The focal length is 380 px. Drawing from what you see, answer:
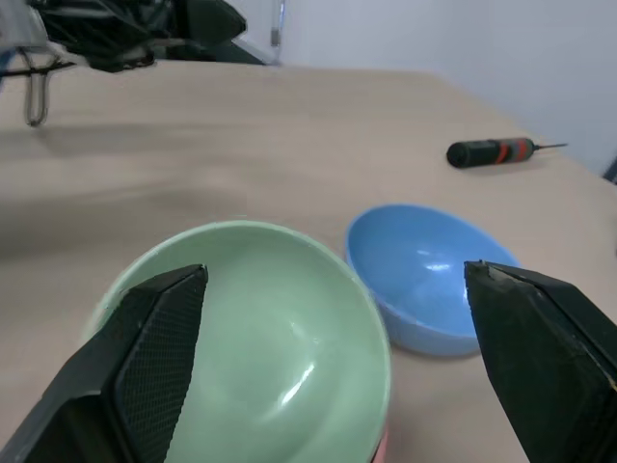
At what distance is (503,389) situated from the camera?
0.081 m

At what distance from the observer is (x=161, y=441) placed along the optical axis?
70 millimetres

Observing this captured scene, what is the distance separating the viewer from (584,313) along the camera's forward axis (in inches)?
2.63

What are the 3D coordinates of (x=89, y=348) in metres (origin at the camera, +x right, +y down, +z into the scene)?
(-0.036, 0.020, 0.063)

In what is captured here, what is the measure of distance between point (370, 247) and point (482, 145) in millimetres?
289

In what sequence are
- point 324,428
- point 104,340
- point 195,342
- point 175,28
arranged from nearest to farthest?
1. point 104,340
2. point 195,342
3. point 324,428
4. point 175,28

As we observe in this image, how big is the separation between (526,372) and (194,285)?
0.073m

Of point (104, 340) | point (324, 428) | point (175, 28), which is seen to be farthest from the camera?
point (175, 28)

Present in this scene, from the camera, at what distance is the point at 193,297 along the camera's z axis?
9.0 centimetres

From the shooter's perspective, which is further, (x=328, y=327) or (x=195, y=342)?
(x=328, y=327)

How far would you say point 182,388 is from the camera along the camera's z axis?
0.270 feet

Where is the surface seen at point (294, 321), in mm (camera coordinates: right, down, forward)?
(-5, 46, 194)

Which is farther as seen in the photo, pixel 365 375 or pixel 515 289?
pixel 365 375

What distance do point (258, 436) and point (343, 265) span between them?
0.288ft

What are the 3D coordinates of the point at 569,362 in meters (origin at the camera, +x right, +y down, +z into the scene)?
(0.043, 0.021, 0.062)

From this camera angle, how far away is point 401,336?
0.226 meters

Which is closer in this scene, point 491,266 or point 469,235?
point 491,266

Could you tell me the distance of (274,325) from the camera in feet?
0.636

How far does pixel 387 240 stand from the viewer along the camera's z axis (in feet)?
1.025

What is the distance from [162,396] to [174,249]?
0.317 ft

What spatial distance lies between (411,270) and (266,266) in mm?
164

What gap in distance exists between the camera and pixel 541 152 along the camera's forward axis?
1.972 ft

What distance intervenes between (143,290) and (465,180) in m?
0.478
